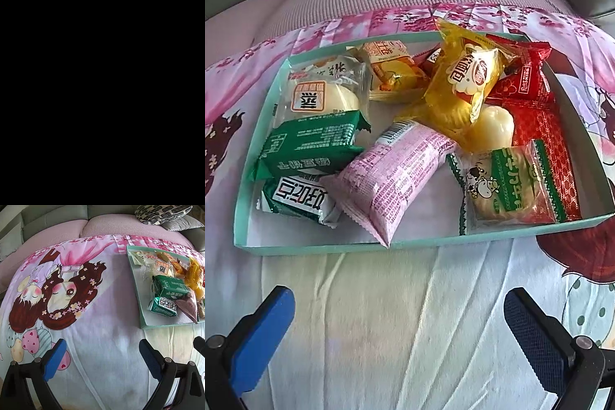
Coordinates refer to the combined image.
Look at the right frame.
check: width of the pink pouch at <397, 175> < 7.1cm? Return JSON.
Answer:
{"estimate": true}
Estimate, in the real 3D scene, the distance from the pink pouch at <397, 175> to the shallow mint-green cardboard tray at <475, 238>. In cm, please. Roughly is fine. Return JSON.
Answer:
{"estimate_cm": 6}
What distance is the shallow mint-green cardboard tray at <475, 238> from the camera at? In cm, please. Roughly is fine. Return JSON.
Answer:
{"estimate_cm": 15}
